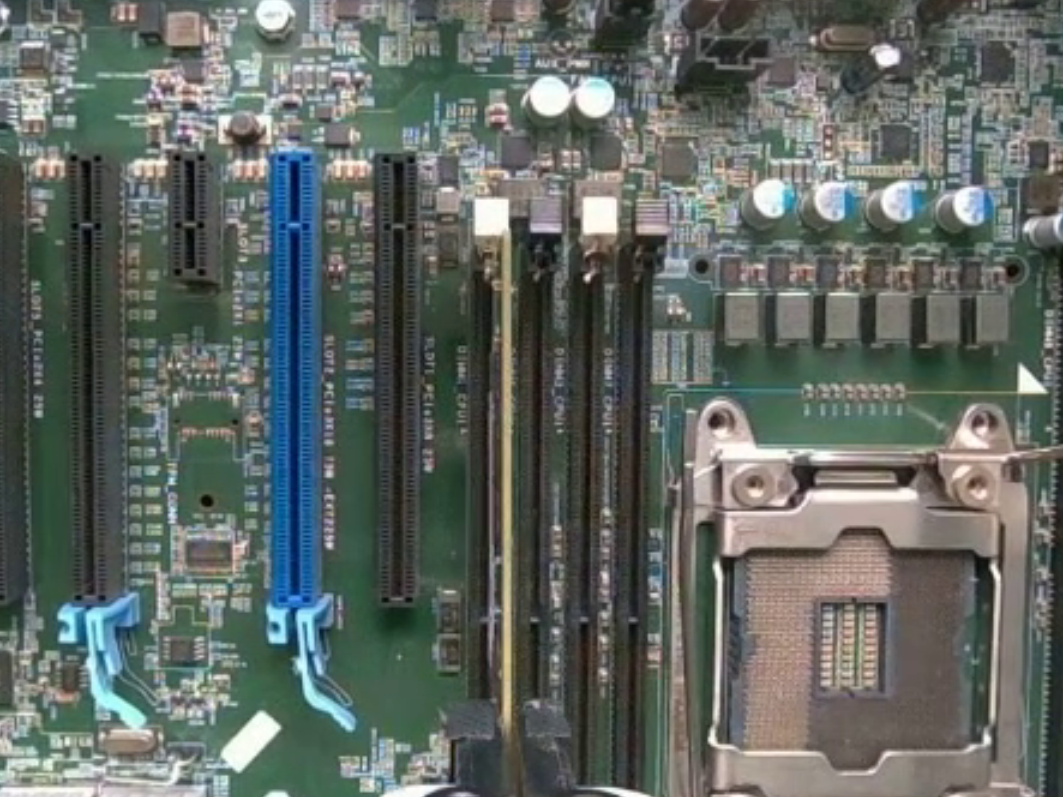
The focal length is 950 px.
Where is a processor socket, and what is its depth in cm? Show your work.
Location: (853, 639)
Edges: (682, 633), (1022, 642)
Apparent size = √((1022 - 682)² + (642 - 633)²) = 340 px
Physical size ≈ 7.3 cm
Distance = focal length · physical size / apparent size = 950 · 7.3 / 340 = 20.4 cm
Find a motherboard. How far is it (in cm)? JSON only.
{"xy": [236, 459], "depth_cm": 19.6}
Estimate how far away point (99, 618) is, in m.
0.185
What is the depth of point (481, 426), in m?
0.195
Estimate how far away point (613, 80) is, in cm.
19.5
